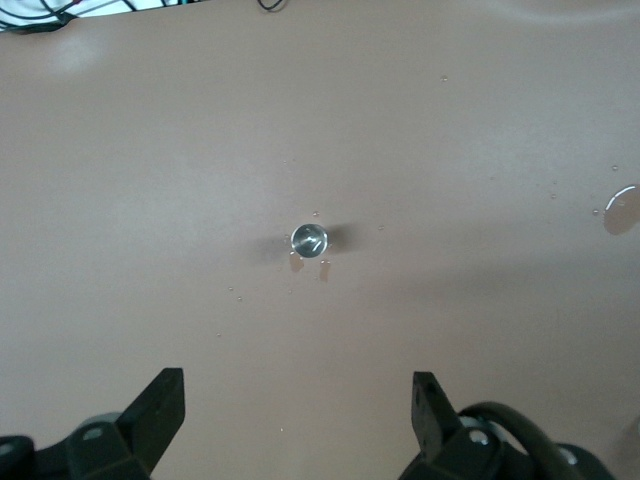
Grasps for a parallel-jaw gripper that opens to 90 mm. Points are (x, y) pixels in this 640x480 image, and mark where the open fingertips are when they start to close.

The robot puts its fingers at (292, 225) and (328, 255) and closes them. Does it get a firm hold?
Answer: Yes

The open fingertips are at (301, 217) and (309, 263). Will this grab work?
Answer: Yes

